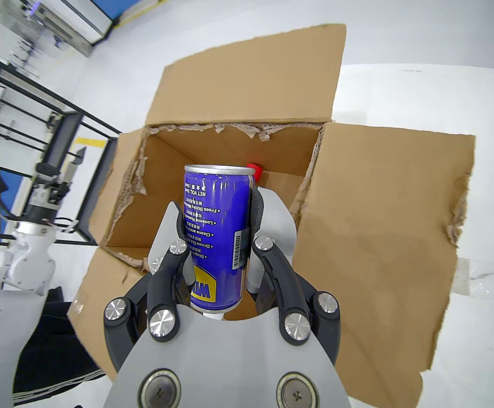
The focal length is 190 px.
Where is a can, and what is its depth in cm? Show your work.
Pixel: (217, 236)
Edge pixels: (214, 312), (219, 165)
Size in the image = √((219 - 214)² + (312 - 165)²) = 147 px
Real size ≈ 8.6 cm
Depth = focal length × real size / size in the image = 190 × 8.6 / 147 = 11.1 cm
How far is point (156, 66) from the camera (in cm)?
209.9
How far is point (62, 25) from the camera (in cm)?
288.3
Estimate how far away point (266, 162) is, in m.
0.324
